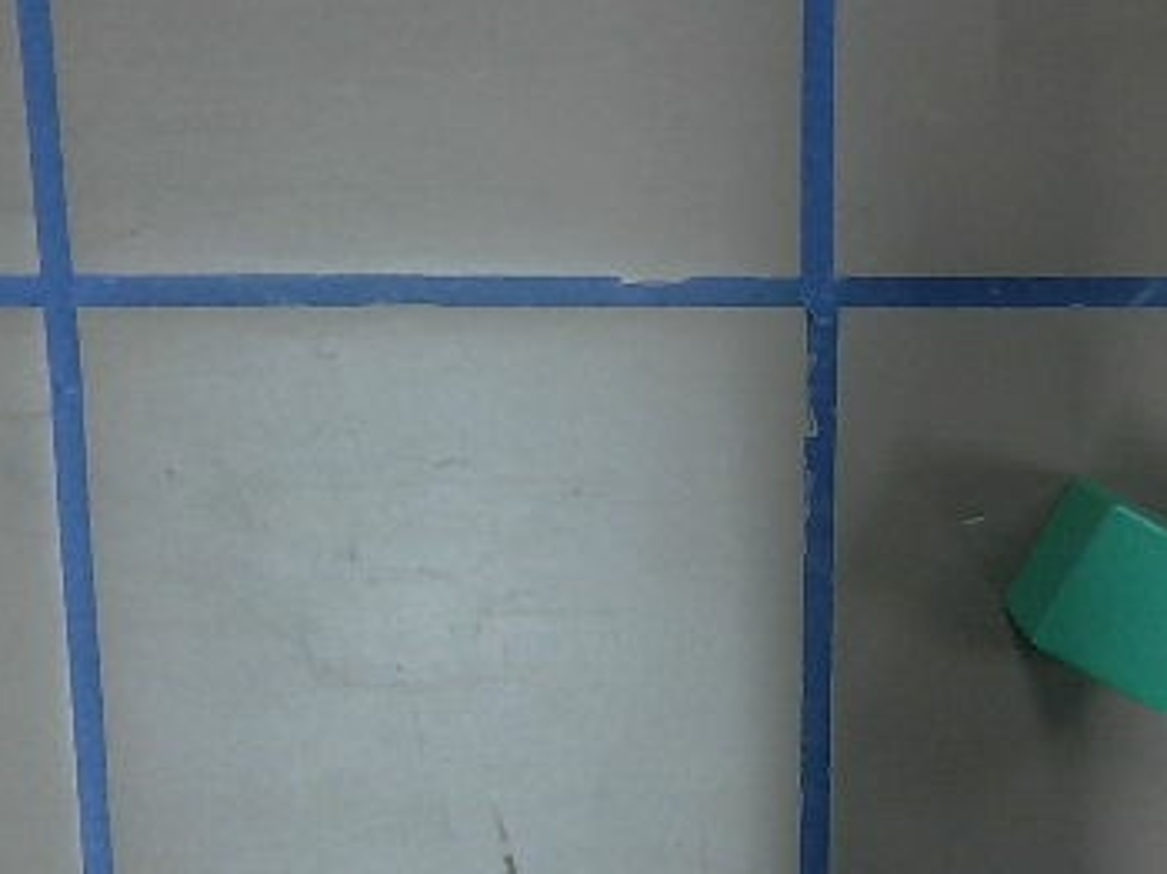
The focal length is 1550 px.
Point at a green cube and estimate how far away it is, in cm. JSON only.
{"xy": [1121, 598], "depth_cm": 45.3}
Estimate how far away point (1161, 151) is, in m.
0.48
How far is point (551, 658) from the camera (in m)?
0.51
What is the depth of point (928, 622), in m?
0.51
